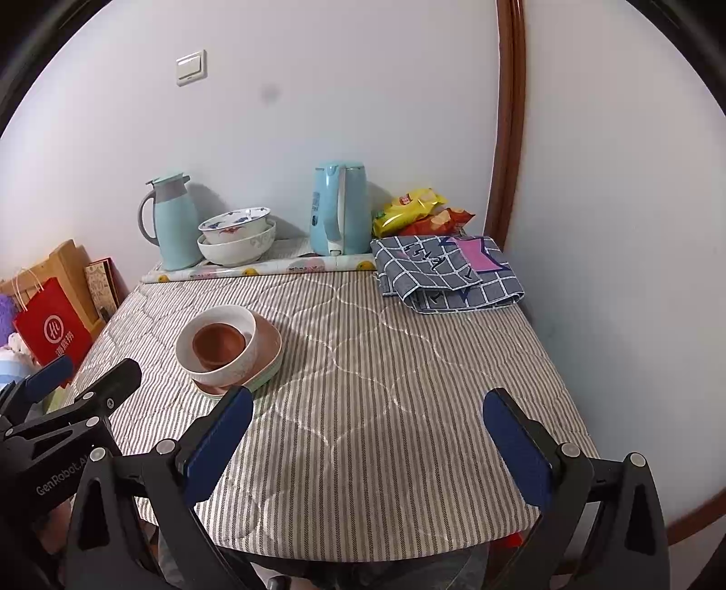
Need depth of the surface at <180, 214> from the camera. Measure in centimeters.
53.0 centimeters from the camera.
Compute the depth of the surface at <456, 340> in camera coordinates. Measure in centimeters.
About 42.0 centimeters.
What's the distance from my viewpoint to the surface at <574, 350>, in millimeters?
That's 454 millimeters.
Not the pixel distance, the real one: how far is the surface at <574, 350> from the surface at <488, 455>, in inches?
Around 13.6 inches.
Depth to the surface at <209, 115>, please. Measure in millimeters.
Roughly 487 millimeters from the viewpoint.
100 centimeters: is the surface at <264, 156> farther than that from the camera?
No.
